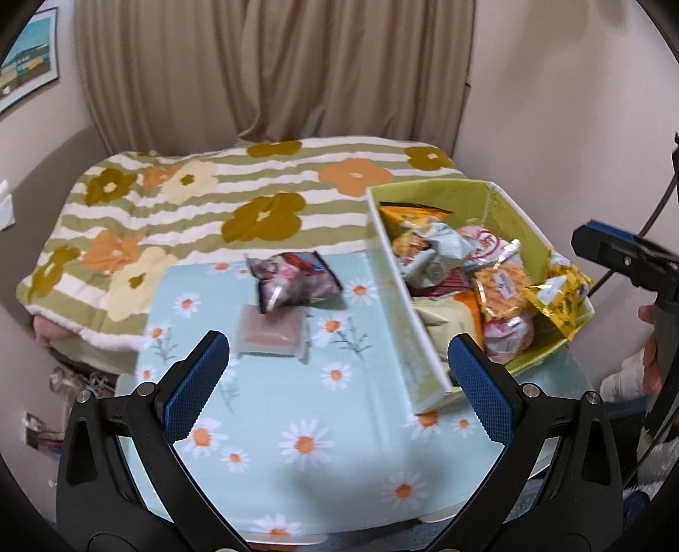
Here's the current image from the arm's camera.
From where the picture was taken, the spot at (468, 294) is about 31.5 centimetres away.
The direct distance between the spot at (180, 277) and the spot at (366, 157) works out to 92.9 centimetres.
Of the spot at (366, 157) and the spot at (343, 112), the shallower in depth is the spot at (366, 157).
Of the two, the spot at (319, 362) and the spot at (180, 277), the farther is the spot at (180, 277).
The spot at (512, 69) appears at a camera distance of 70.8 centimetres.
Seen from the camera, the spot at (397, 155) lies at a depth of 113.4 centimetres.
